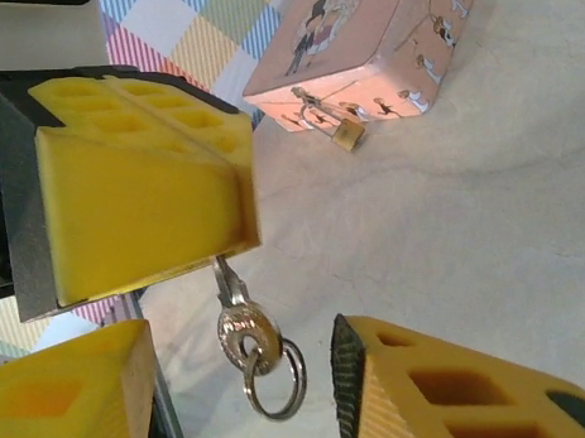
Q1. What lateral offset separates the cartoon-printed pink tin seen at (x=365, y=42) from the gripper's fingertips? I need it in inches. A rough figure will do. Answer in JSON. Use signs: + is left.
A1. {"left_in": -5}

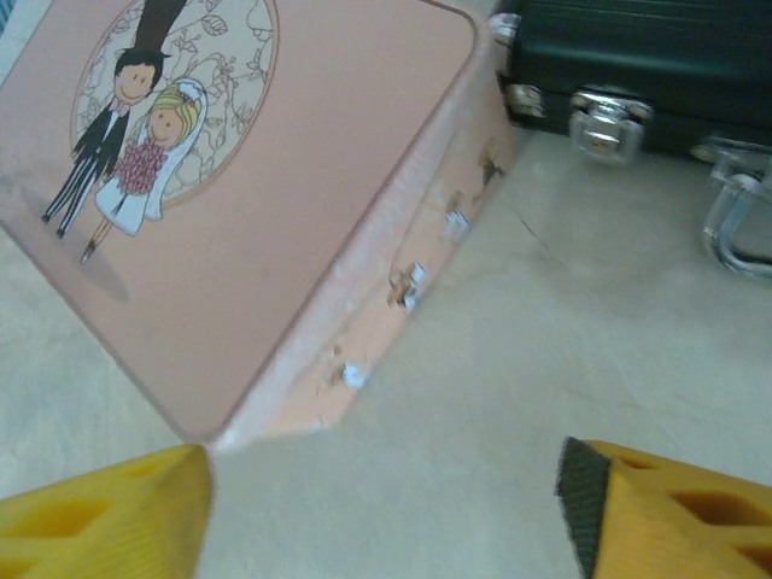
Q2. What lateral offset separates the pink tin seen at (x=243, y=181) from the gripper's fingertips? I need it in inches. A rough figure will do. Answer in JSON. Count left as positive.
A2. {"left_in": 2}

